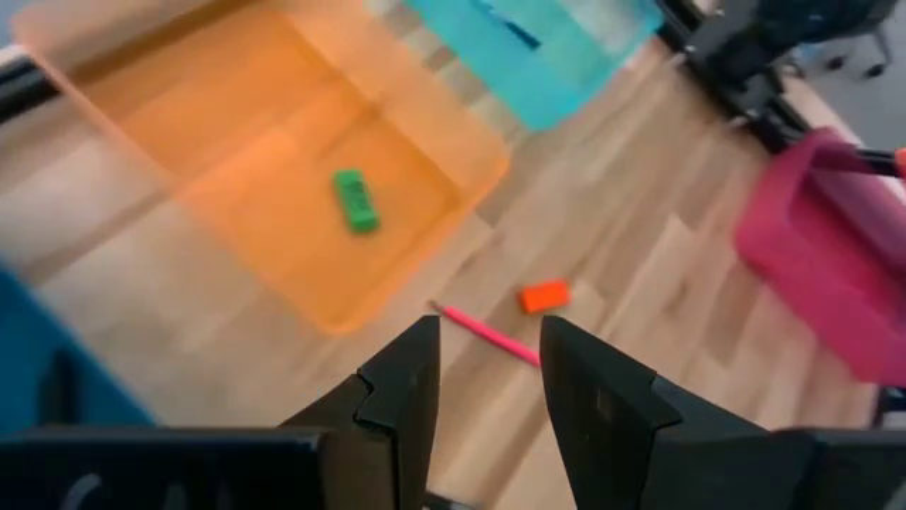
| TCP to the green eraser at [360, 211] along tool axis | 242 mm. |
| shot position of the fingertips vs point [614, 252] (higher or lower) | Lower. |
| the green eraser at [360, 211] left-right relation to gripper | Left. |
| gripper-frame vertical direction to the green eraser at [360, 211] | Down. |
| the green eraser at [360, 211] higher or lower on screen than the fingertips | Higher. |
